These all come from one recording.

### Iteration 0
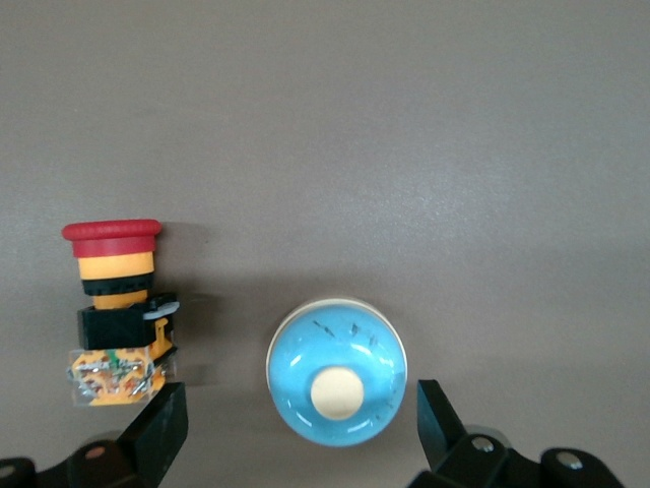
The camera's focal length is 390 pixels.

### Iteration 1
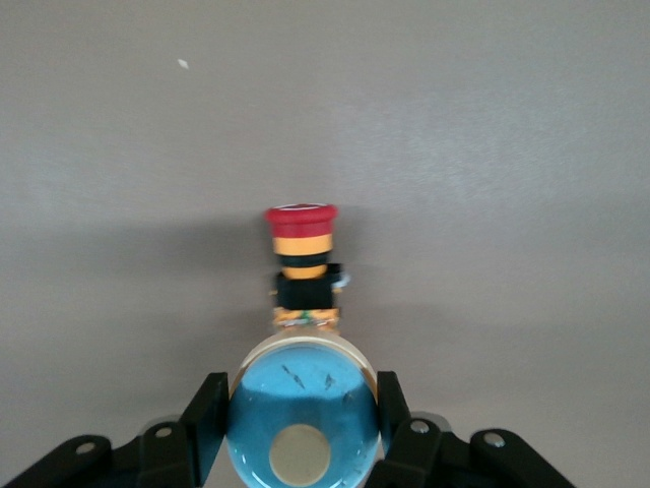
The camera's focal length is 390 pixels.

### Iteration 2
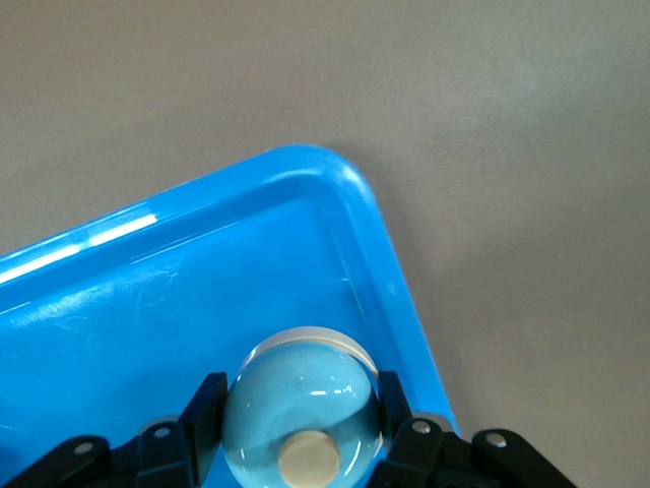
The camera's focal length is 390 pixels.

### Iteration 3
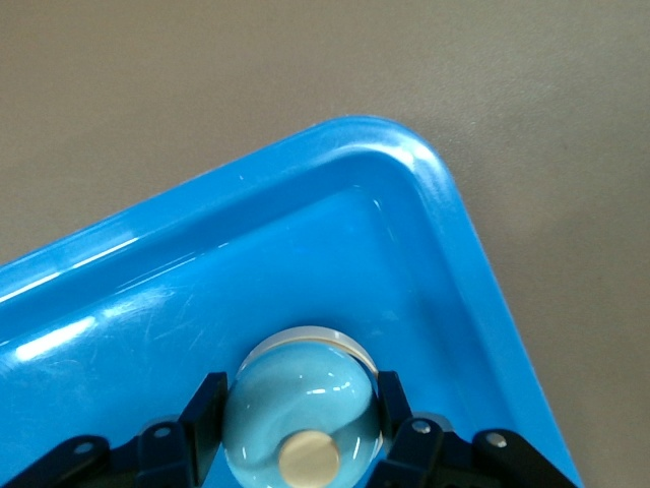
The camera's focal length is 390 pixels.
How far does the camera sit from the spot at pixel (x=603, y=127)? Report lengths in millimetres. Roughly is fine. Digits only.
178
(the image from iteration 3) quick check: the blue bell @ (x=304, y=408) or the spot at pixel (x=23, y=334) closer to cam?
blue bell @ (x=304, y=408)
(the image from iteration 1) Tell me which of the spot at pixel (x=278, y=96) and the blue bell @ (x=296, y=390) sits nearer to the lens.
blue bell @ (x=296, y=390)
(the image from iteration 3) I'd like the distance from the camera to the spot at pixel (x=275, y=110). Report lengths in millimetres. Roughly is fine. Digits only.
174
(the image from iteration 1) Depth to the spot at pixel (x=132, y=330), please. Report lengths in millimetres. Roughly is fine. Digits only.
240
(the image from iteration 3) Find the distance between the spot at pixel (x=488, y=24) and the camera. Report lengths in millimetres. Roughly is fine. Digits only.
175
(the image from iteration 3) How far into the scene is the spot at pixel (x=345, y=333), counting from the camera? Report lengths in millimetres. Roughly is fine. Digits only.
176
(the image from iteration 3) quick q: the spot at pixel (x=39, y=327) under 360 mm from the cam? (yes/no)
yes
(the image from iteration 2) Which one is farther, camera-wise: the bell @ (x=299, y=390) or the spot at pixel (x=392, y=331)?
spot at pixel (x=392, y=331)
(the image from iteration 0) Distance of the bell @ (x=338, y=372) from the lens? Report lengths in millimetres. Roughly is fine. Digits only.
151
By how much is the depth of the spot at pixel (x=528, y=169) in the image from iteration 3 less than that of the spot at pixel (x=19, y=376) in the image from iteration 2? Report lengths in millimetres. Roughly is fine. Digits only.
46
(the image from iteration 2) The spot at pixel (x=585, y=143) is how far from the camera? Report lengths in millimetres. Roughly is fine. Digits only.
212
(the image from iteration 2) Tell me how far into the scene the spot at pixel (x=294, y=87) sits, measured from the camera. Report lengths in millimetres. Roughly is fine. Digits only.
210
